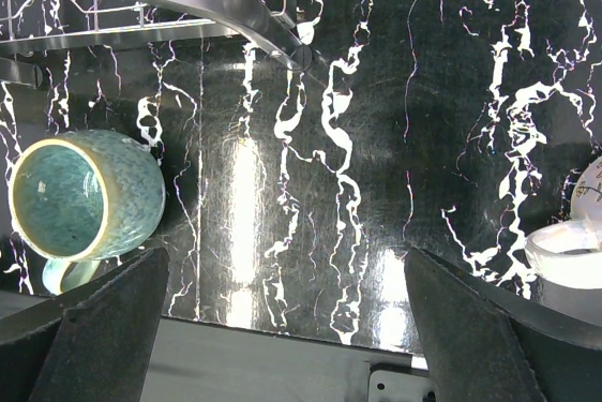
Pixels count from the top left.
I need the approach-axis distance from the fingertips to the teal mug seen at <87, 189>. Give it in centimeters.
17.6
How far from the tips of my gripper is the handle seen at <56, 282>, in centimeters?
27.0
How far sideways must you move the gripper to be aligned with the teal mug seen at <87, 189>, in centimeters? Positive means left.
+18.3
